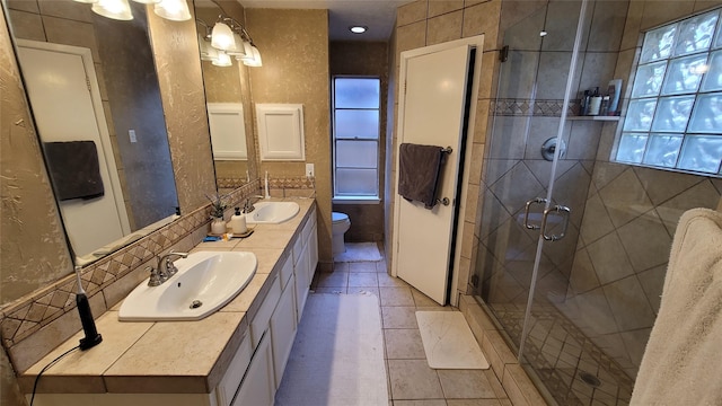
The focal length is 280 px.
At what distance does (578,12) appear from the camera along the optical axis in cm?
175

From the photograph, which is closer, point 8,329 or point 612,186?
point 8,329

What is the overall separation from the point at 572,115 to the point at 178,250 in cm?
255

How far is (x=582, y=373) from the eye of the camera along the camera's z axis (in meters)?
1.68

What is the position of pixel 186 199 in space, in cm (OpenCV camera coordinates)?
(-101, -2, 162)

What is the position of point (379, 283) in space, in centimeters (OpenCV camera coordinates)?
(19, 81, 283)

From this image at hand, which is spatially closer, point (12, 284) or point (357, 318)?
point (12, 284)

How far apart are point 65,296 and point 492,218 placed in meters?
2.43

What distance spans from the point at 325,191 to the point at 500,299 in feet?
5.89

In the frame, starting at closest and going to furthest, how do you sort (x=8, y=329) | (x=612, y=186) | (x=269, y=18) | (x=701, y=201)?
(x=8, y=329) < (x=701, y=201) < (x=612, y=186) < (x=269, y=18)

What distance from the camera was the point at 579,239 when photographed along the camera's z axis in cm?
212

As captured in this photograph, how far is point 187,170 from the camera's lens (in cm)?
164

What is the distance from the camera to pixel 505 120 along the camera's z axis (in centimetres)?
209

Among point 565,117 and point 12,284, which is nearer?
point 12,284

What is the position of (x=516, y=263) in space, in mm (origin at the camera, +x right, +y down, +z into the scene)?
(1199, 466, 2172)

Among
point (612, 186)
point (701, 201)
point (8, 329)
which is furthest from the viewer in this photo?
point (612, 186)

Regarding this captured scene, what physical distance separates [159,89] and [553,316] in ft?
9.42

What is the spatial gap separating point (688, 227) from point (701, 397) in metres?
0.34

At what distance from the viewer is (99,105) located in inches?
41.3

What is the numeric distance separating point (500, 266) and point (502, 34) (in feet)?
5.63

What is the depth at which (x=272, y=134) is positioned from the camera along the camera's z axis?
8.66ft

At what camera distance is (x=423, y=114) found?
2.32m

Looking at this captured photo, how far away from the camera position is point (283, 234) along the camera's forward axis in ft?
5.95
